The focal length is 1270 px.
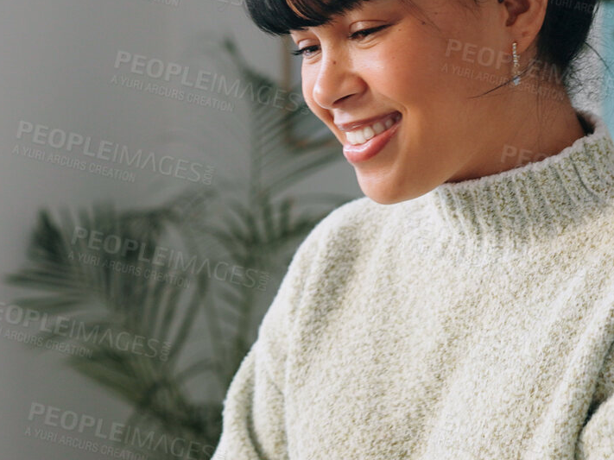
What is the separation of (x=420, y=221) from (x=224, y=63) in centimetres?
207

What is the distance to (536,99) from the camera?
1127mm

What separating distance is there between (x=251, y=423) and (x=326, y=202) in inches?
73.8

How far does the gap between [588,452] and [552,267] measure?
7.6 inches

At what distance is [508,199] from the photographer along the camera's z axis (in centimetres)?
110

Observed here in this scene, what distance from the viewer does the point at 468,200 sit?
44.2 inches

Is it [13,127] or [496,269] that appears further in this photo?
[13,127]

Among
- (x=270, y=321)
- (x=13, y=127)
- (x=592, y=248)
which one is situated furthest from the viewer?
(x=13, y=127)

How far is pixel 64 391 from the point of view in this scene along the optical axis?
2.96 metres

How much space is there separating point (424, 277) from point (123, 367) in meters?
1.72

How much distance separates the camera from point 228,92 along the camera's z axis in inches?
128

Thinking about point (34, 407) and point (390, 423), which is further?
point (34, 407)

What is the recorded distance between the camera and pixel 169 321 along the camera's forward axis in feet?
9.59

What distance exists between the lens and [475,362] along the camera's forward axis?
1082 millimetres

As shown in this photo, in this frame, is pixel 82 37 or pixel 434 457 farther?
pixel 82 37

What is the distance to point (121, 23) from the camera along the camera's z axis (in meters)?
3.17

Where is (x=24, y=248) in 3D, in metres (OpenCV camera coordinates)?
(-0.64, 0.04, 2.83)

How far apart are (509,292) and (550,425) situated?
16cm

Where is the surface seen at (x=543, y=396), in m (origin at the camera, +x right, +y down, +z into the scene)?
(0.18, 0.13, 1.00)

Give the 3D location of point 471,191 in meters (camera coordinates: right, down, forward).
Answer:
(0.14, -0.03, 1.11)

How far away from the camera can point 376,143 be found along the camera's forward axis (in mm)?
1064

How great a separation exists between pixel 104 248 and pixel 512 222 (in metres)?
1.88

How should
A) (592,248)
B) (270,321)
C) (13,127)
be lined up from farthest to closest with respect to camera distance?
(13,127) > (270,321) > (592,248)
